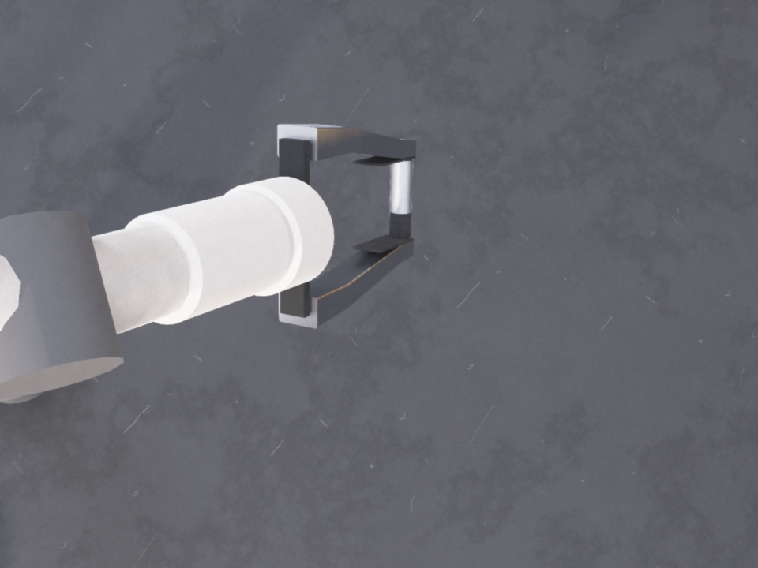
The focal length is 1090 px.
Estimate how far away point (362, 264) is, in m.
0.655
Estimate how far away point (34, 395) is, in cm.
79.3
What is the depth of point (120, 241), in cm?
46.8
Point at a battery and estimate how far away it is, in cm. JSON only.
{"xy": [401, 199], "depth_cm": 68.4}
